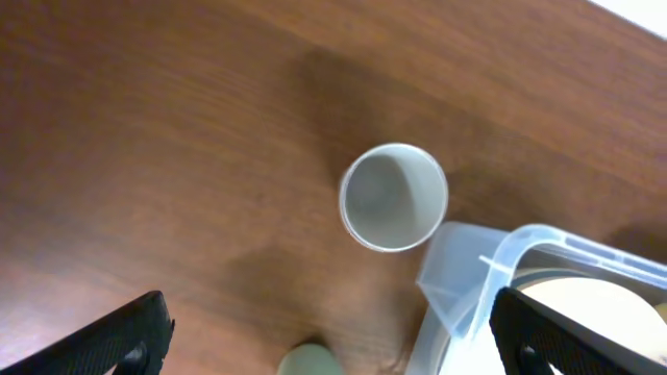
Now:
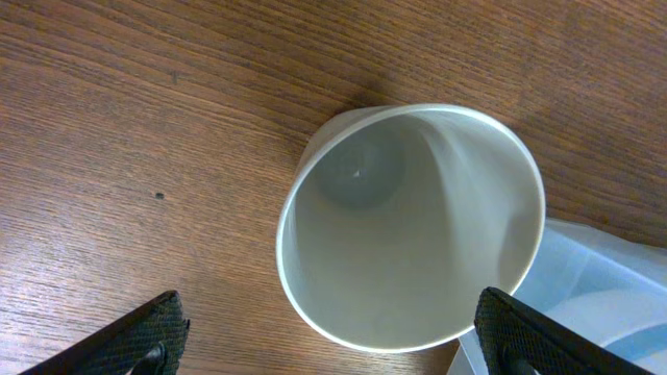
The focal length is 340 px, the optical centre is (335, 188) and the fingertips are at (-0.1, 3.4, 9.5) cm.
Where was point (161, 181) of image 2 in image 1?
[261, 189]
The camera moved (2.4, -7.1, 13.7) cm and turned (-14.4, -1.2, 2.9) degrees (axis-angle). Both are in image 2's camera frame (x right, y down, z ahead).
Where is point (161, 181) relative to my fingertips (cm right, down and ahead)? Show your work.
Same point in image 1: (261, 189)
Lens distortion: small
Without the rotation = (261, 189) rotated by (14.4, 1.2, -2.9) degrees = (264, 106)
Parallax in x = 264 - 161 = 103 px
Pixels from centre = 264 - 335 = -71 px
Depth = (focal length · move right - pixels from centre · move ahead) / parallax = (340 · 2.4 - (-71) · 13.7) / 103 = (816 - (-972.7)) / 103 = 1788.7 / 103 = 17.4 cm
Right of the camera = (x - centre x) · depth / focal length = (161 - 335) · 17.4 / 340 = -8.9 cm
Down from the camera = (y - centre y) · depth / focal length = (181 - 188) · 17.4 / 340 = -0.4 cm
Offset = (right, down, depth) - fingertips = (-8.9, -0.4, 17.4) - (-0.1, 3.4, 9.5) = (-8.8, -3.8, 7.9) cm
Between the fingers? no
